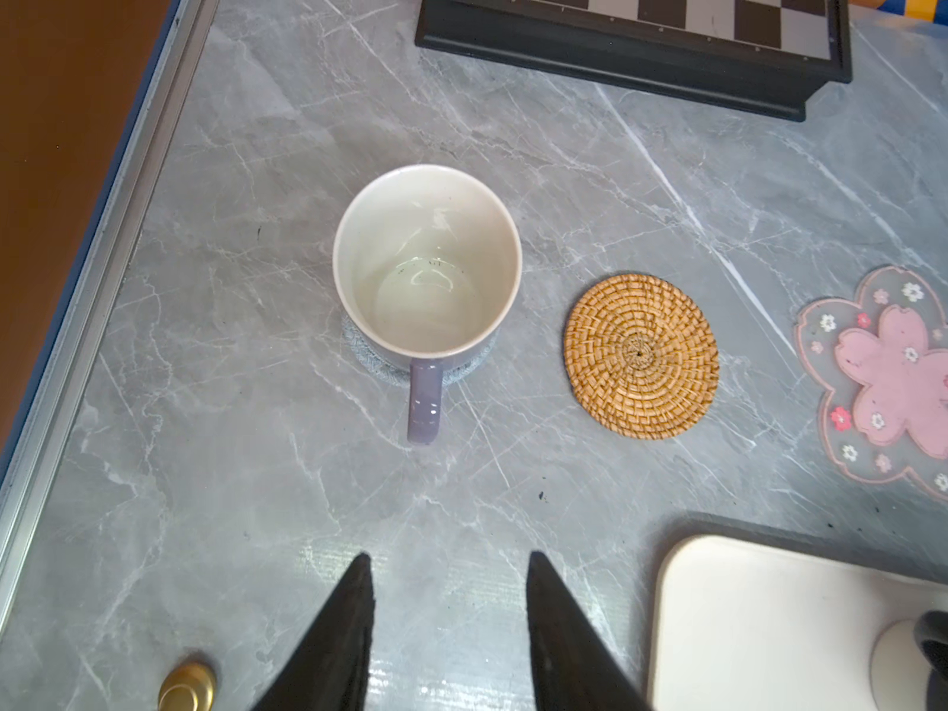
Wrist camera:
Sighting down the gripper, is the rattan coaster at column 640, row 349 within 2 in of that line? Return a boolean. false
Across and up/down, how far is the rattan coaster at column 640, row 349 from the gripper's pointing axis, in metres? right: 0.132 m, then down: 0.034 m
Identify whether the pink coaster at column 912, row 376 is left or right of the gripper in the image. right
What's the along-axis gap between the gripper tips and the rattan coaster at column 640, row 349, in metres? 0.179 m
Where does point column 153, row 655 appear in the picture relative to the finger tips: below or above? below
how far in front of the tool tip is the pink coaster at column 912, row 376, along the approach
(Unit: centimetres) 17.9 cm
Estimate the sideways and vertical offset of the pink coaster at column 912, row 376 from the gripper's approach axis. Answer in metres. right: 0.331 m, then down: 0.055 m
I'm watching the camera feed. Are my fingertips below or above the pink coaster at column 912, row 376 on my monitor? below
